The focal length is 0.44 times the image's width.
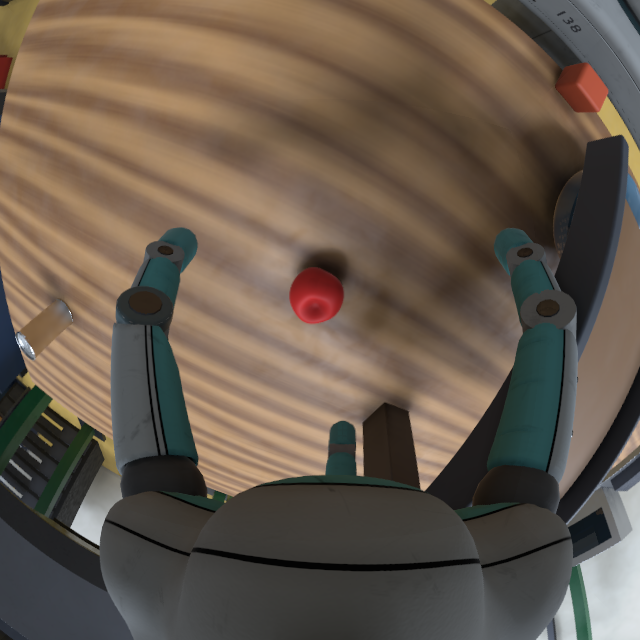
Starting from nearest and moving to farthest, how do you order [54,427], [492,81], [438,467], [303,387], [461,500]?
[461,500]
[492,81]
[303,387]
[438,467]
[54,427]

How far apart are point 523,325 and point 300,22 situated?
0.814 feet

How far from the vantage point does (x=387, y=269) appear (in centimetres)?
23.7

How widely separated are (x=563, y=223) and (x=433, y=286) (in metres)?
0.133

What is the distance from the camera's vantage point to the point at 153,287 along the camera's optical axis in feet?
0.308

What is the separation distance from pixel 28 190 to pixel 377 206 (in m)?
0.439

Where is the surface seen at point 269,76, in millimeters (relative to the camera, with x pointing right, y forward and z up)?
(-39, 156, 186)

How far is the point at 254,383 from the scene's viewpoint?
0.327 m

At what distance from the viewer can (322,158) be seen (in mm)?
192

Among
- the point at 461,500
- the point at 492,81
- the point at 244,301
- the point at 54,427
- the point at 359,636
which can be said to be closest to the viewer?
the point at 359,636

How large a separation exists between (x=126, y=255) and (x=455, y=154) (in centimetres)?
32.7

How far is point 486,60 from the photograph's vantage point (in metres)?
0.126

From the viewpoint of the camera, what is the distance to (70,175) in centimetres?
19.4

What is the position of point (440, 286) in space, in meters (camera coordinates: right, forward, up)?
(0.111, 0.241, 0.031)

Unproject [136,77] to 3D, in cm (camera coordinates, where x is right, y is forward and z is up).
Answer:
(-16.5, 14.6, 21.9)

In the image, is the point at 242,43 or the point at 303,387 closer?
the point at 242,43

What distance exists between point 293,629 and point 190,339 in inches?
12.60

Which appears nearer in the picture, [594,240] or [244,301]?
[594,240]

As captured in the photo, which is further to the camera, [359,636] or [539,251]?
[539,251]

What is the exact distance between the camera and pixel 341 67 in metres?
0.149

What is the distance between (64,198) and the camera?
0.683 feet

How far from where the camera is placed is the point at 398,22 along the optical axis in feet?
0.397

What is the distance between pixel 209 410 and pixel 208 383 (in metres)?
0.060
